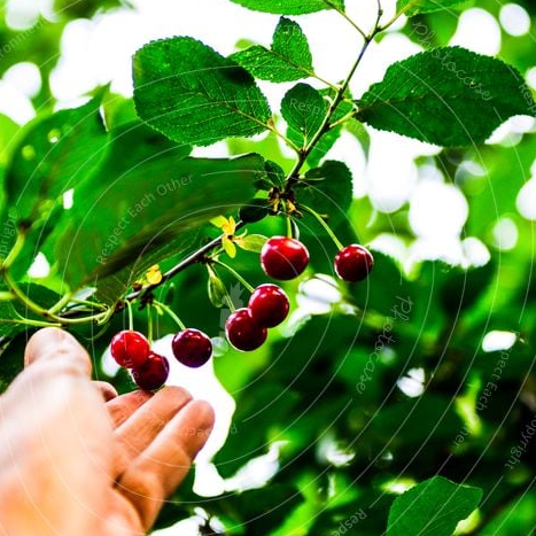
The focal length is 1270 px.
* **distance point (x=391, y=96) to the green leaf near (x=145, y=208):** 8.6 centimetres
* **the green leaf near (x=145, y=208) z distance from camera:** 40.8 centimetres
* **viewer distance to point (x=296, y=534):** 56.5 centimetres
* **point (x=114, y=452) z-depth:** 46.4 centimetres
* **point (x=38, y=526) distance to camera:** 45.5 centimetres
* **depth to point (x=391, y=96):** 39.9 centimetres
